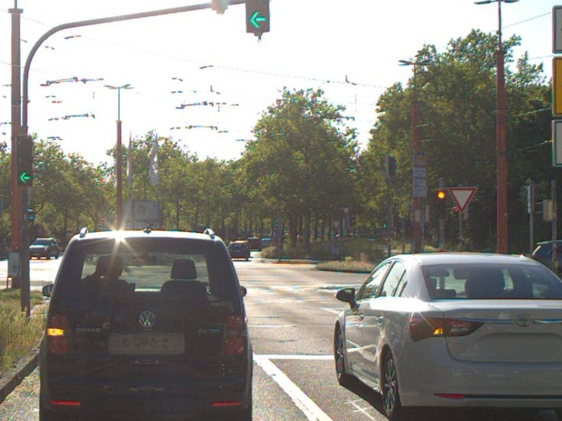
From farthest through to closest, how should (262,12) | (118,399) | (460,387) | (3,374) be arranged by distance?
(262,12) → (3,374) → (460,387) → (118,399)

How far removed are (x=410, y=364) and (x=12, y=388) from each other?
4099mm

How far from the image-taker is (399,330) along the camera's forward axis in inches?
371

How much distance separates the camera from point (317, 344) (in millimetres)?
16840

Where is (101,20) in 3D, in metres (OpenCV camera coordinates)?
(-2.99, -3.03, 17.56)

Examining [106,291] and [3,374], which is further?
[3,374]

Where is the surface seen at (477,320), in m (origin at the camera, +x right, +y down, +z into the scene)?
(1.56, 0.85, 8.72)

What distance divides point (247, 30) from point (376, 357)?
794cm

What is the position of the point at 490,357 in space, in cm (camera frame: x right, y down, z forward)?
(167, 113, 875)

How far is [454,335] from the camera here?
876cm

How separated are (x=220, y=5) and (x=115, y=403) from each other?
10.4 metres

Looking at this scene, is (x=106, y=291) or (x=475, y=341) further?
(x=106, y=291)

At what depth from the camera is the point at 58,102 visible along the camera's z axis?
39707mm

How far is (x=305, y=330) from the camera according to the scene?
1949 cm

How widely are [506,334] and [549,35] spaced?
15.7m

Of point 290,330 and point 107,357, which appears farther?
point 290,330

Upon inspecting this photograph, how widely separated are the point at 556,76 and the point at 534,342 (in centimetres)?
1552

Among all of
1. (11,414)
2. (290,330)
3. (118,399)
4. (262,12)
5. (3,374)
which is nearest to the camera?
(118,399)

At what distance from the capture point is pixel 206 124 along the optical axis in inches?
1436

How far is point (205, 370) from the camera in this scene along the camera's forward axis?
798cm

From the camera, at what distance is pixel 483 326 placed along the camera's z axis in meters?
8.68

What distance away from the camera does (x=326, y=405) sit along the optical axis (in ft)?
33.5

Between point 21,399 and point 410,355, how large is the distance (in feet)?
12.9
